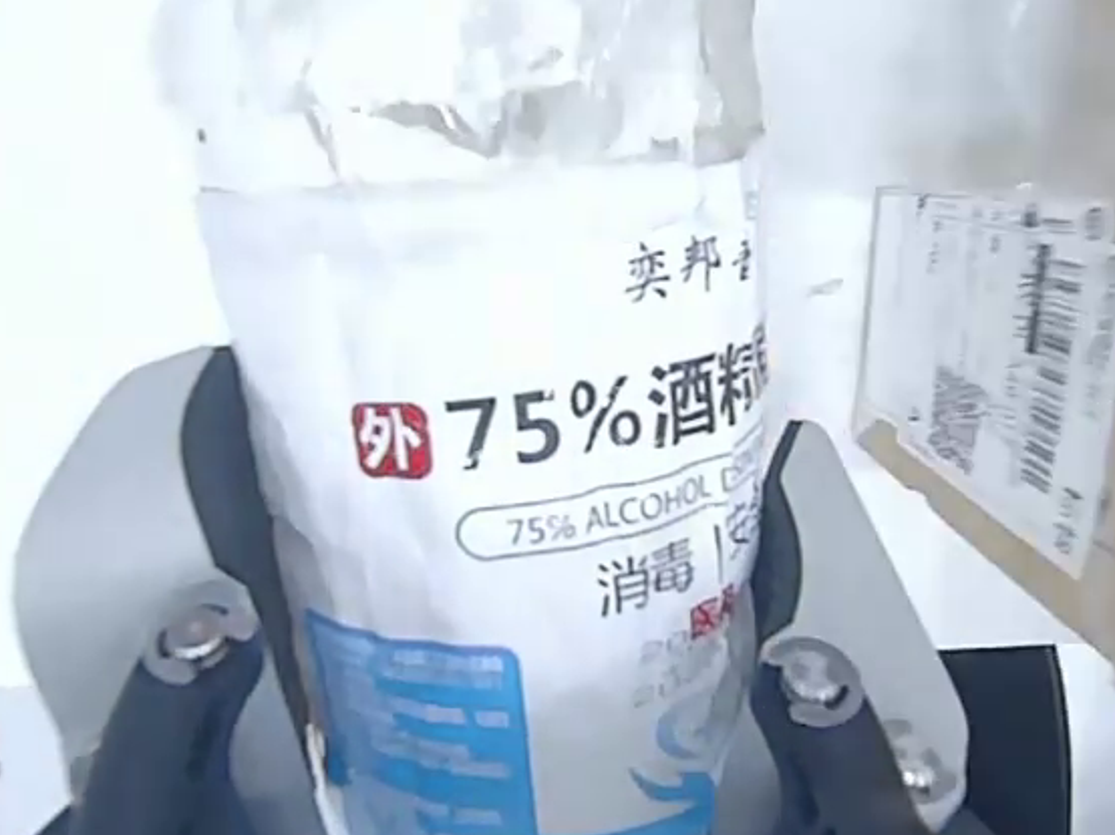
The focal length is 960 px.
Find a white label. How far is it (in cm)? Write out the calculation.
Position in the image: (1005, 298)
Endpoints: (982, 506), (1012, 194)
Span in the image = √((1012 − 982)² + (506 − 194)²) = 313 px
Actual span ≈ 8.1 cm
Distance = focal length × actual span / span in the image = 960 × 8.1 / 313 = 24.8 cm
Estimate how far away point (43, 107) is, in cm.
30.4
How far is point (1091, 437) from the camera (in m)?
0.20
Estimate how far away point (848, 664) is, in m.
0.09
